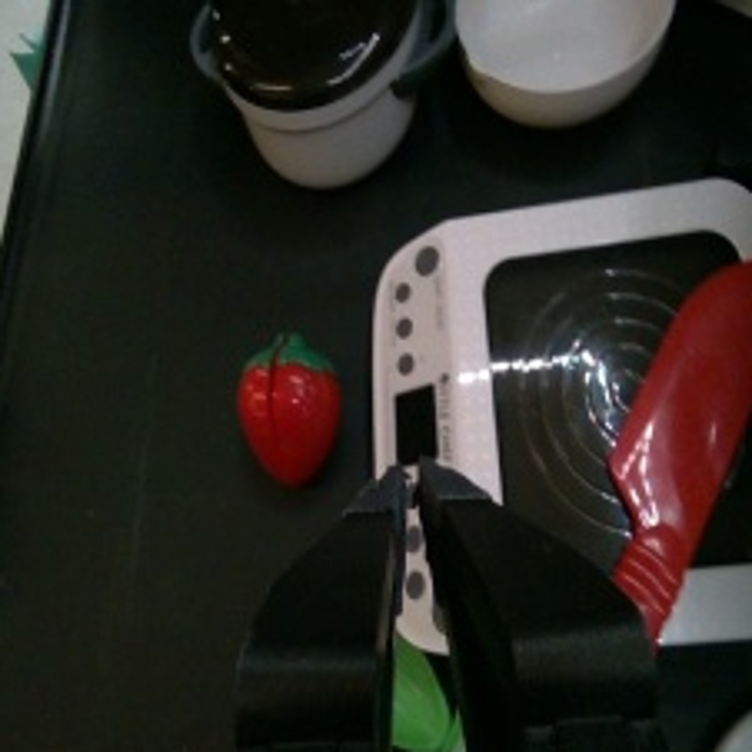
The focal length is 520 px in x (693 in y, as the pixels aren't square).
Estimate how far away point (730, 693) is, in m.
0.208
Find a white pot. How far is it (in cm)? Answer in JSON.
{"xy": [321, 84], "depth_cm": 26.4}
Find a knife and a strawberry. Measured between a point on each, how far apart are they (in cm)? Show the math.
Knife: pixel (710, 400), depth ≈ 20.9 cm
Strawberry: pixel (287, 407), depth ≈ 23.2 cm
Difference across the image ≈ 17.4 cm
Depth difference = 23.2 - 20.9 = 2.3 cm
Distance = √(difference across the image² + depth difference²) = √(17.4² + 2.3²) = 17.6 cm
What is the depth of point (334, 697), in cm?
7.1
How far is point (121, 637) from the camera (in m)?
0.252
